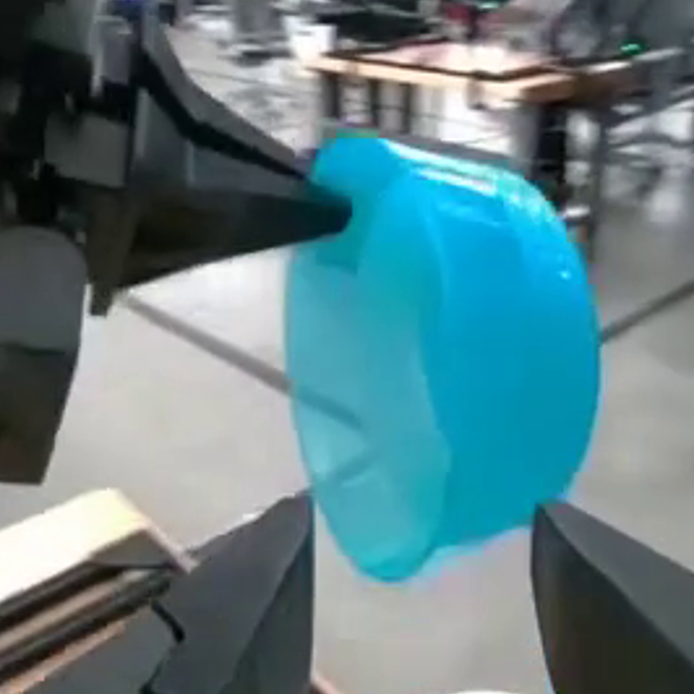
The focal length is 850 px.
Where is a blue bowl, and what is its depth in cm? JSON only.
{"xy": [442, 303], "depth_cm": 19.6}
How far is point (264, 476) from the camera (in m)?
2.395
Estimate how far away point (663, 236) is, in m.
3.964
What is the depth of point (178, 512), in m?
2.241
